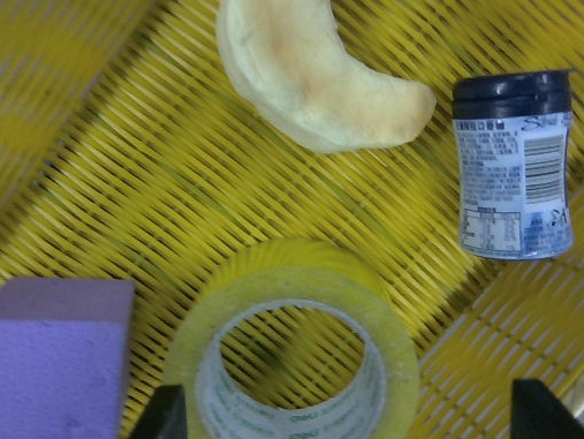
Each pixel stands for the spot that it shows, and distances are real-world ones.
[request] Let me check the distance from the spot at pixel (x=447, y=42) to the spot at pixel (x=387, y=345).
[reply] about 14.2 centimetres
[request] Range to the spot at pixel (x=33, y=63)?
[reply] about 21.9 centimetres
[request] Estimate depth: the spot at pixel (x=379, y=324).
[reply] about 22.4 centimetres
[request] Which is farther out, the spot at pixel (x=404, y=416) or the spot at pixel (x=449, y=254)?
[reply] the spot at pixel (x=449, y=254)
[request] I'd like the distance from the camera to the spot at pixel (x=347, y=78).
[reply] about 22.0 centimetres
